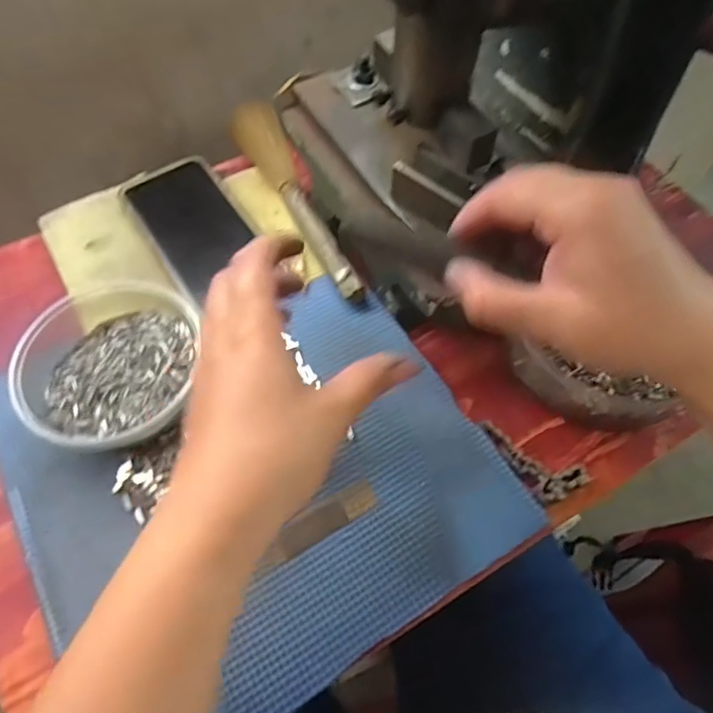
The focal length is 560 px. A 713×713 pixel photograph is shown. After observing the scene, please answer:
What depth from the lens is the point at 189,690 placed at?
20.8 centimetres

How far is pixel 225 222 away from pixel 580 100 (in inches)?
10.45

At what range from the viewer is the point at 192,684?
0.21 m

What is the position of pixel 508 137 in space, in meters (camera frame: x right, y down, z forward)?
(0.111, -0.160, 0.410)

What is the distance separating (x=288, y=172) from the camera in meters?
0.47

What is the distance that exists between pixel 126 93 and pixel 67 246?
0.792 ft

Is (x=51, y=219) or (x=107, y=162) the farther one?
(x=107, y=162)

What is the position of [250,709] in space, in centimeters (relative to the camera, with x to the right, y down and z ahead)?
(-5.5, 18.2, 28.8)

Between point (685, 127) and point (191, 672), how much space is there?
915 mm

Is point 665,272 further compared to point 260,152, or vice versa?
point 260,152

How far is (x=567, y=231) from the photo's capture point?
0.22m

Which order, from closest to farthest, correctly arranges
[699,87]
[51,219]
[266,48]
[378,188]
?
[378,188]
[51,219]
[266,48]
[699,87]

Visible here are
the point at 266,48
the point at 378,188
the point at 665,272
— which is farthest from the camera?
the point at 266,48

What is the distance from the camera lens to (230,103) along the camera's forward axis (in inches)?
23.86

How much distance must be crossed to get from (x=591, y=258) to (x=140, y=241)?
34.5 cm

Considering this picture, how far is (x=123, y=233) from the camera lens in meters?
0.45

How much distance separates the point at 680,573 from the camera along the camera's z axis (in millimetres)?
602

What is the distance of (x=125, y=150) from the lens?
603 mm

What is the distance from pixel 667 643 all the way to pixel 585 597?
20.6cm

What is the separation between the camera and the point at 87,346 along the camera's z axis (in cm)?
37.6

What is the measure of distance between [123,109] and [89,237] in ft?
0.74

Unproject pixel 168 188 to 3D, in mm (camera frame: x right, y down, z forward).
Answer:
(-148, -132, 440)

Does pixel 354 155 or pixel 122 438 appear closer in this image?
pixel 122 438
